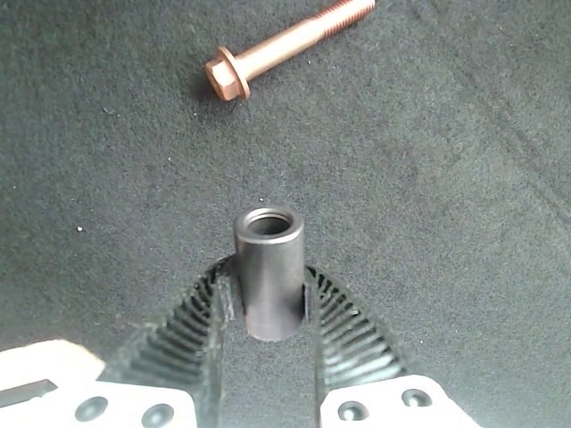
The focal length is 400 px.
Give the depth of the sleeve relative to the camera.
0.106 m

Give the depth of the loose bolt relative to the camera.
0.160 m

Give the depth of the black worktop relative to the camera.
0.199 m

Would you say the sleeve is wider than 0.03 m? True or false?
false

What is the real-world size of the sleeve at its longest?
0.040 m

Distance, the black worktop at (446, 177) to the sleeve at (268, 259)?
0.129 m

